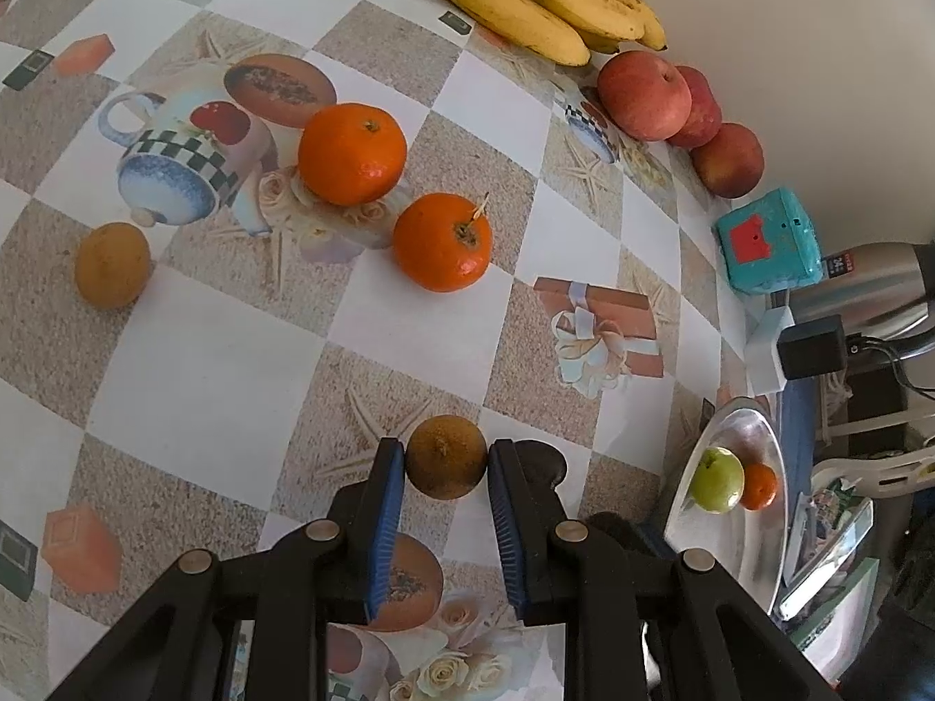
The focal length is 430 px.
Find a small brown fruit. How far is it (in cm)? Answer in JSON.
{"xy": [446, 457], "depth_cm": 11.7}
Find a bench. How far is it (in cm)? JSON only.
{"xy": [193, 378], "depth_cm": 11.9}
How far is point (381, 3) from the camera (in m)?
0.187
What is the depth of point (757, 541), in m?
0.258
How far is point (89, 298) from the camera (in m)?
0.095
